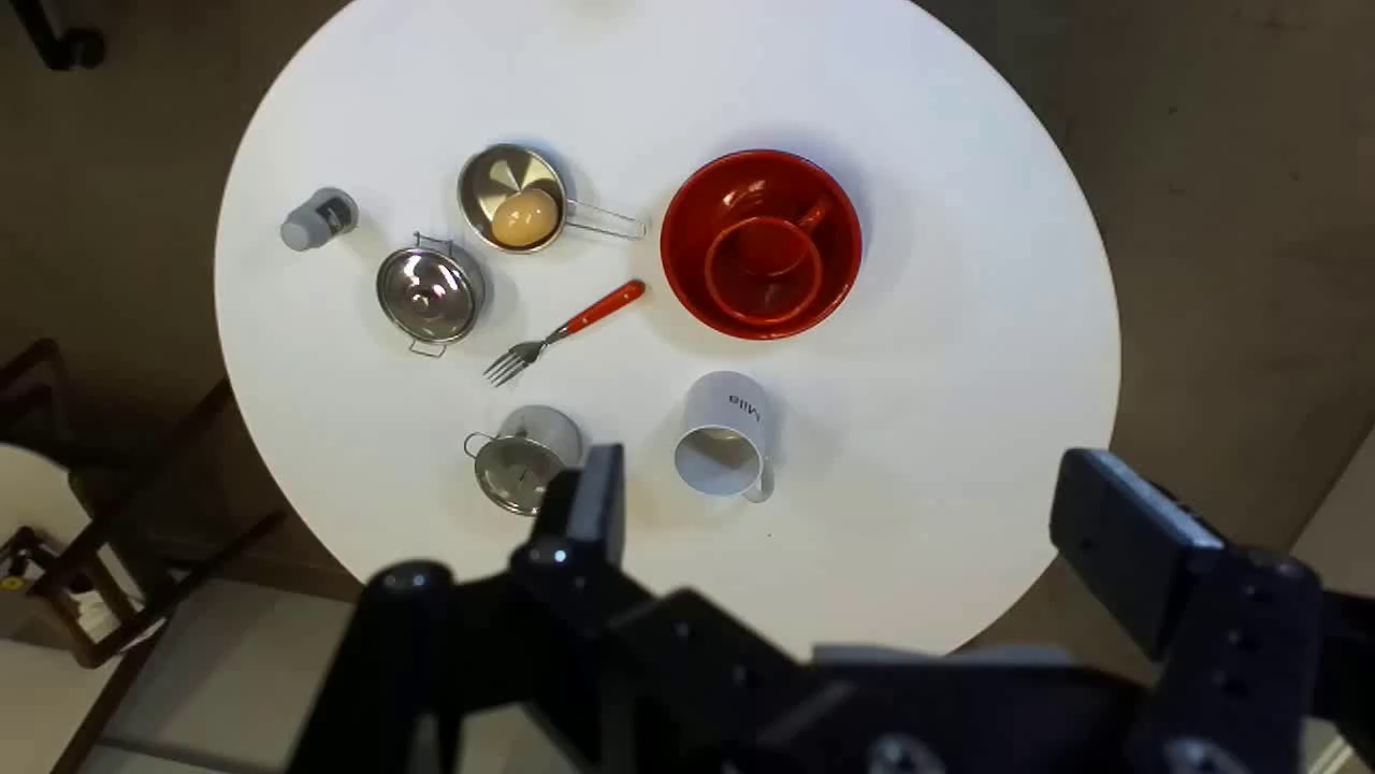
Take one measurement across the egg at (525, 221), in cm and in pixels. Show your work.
True size ≈ 4.4 cm
Edge pixels: (512, 195), (536, 242)
Apparent size = √((536 − 512)² + (242 − 195)²) = 53 px
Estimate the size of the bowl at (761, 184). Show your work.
True size ≈ 16.4 cm
Edge pixels: (661, 244), (862, 244)
Apparent size = 862 − 661 = 201 px
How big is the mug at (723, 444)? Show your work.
True size ≈ 12.0 cm
Edge pixels: (723, 371), (723, 496)
Apparent size = 496 − 371 = 125 px
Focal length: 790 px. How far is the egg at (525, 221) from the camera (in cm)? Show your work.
Distance = focal length × true size ÷ apparent size = 790 × 4.4 ÷ 53 = 65.6 cm
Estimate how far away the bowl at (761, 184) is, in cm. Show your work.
Distance = focal length × true size ÷ apparent size = 790 × 16.4 ÷ 201 = 64.5 cm
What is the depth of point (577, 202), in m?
0.703
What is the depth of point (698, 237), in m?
0.673
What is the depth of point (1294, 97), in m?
1.202
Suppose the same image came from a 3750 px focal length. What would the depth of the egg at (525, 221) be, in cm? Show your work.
Distance = focal length × true size ÷ apparent size = 3750 × 4.4 ÷ 53 = 311.3 cm
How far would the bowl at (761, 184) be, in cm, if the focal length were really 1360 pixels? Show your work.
Distance = focal length × true size ÷ apparent size = 1360 × 16.4 ÷ 201 = 111.0 cm
